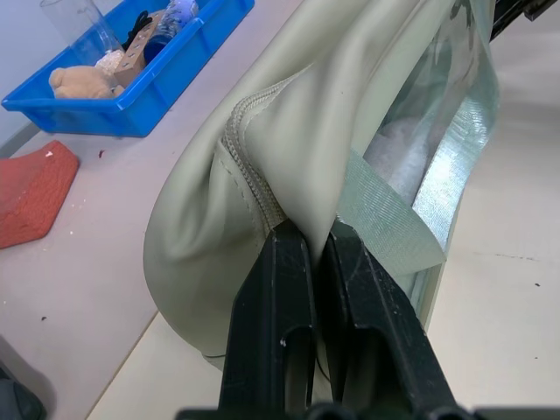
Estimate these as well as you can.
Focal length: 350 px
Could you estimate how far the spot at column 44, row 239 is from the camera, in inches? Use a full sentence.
From the lens, the spot at column 44, row 239 is about 14.1 in away.
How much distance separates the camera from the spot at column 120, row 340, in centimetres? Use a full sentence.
The distance from the camera to the spot at column 120, row 340 is 25.2 cm.
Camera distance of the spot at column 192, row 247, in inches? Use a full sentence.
The estimated depth of the spot at column 192, row 247 from the camera is 3.9 in.
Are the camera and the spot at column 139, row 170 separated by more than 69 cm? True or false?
False
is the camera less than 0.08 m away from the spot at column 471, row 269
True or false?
False
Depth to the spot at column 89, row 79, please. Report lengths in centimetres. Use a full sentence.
Along the camera's viewing axis, the spot at column 89, row 79 is 44.4 cm out.
